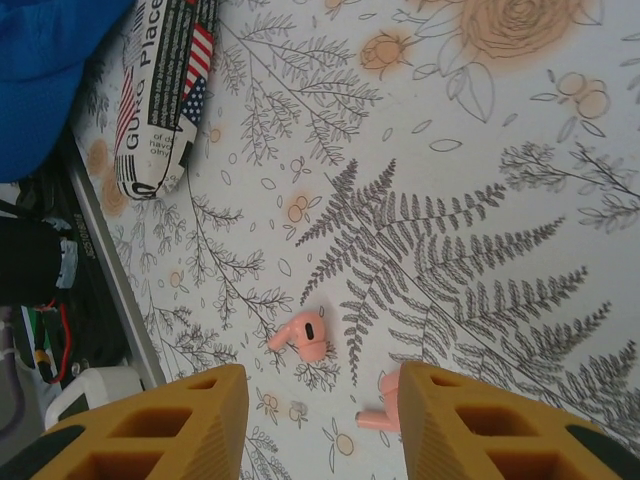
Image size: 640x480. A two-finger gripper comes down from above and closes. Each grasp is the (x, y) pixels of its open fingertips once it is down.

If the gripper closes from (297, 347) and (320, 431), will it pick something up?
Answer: No

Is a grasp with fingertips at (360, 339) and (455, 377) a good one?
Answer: No

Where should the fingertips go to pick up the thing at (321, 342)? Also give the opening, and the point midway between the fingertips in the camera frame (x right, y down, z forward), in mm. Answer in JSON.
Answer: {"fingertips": [[286, 341], [347, 330]], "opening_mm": 33, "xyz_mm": [-2, 44, 177]}

